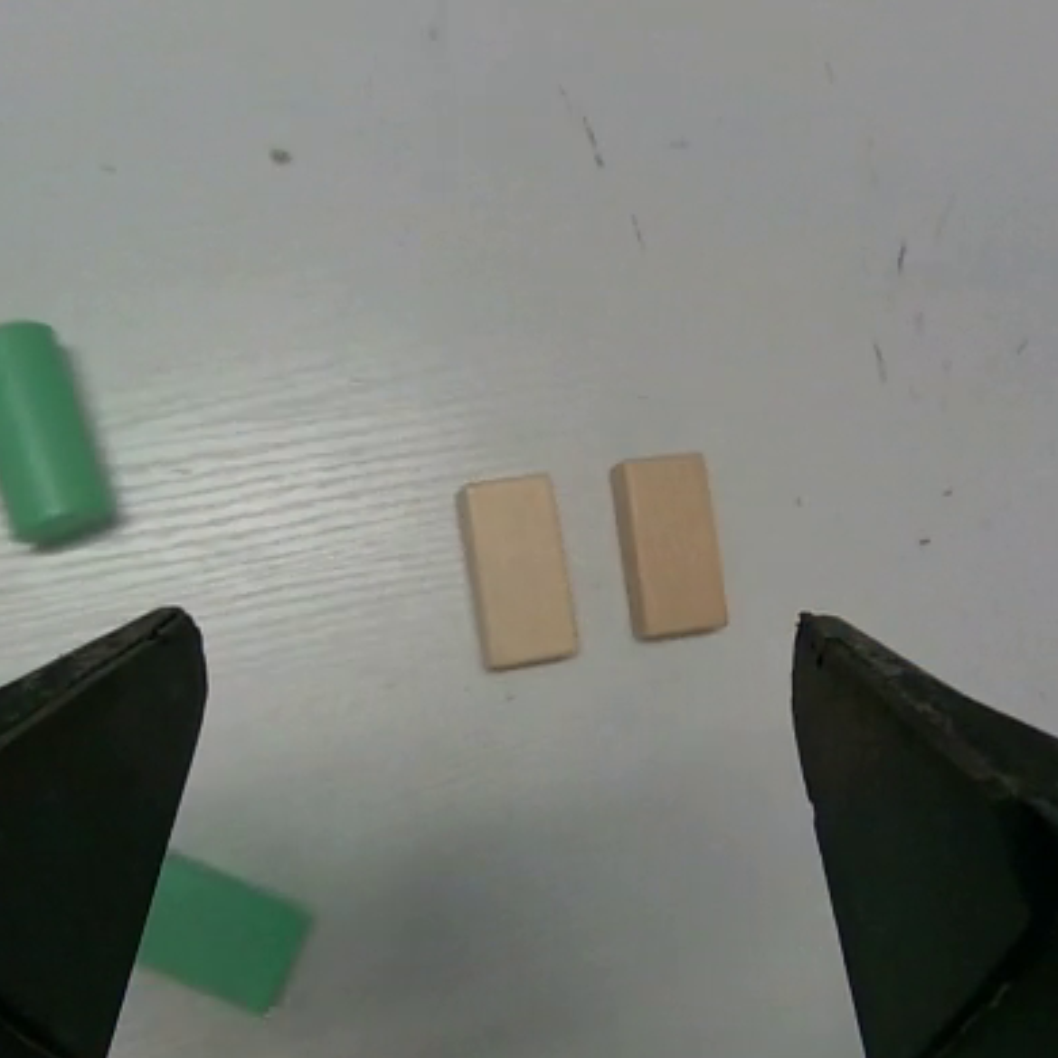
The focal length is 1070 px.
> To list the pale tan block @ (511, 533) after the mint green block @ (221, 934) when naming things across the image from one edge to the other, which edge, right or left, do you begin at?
left
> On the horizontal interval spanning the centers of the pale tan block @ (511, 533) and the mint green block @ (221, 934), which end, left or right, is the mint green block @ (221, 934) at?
left
